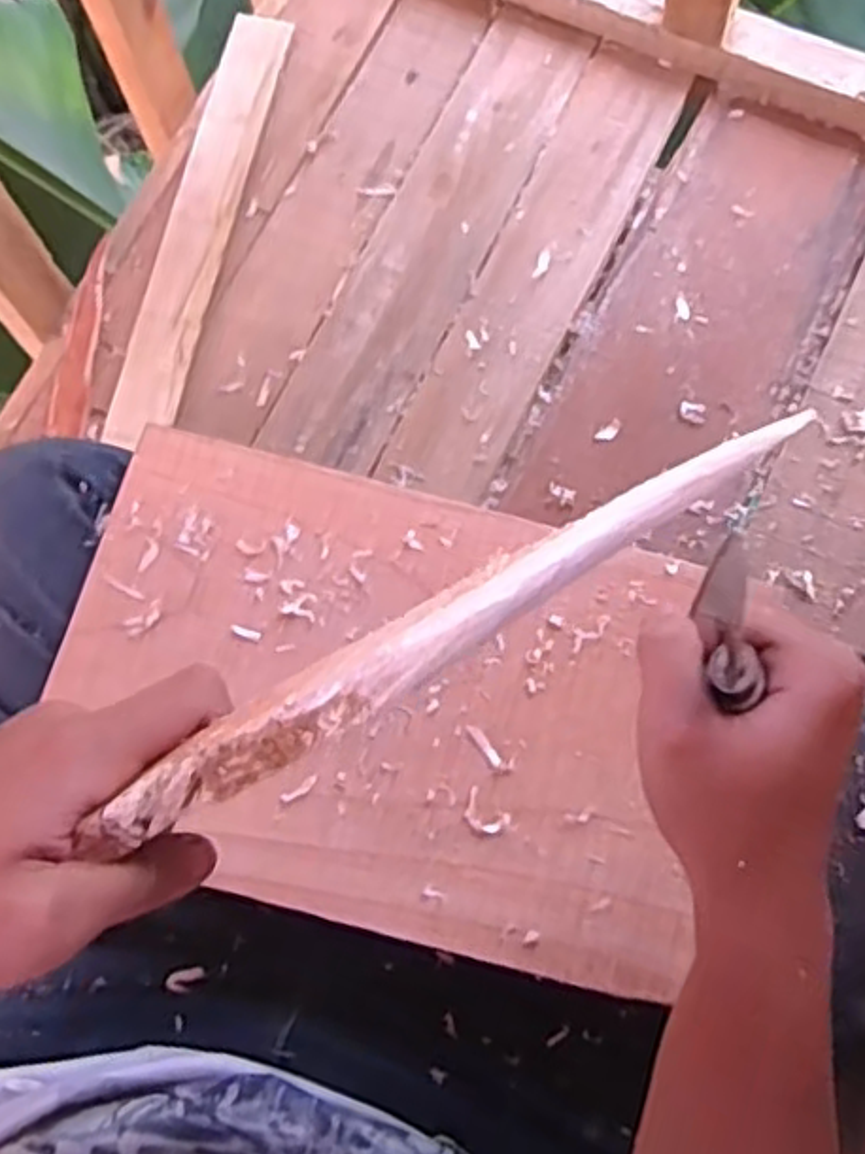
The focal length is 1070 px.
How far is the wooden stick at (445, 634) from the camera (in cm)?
27.8
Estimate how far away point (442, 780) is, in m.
0.489
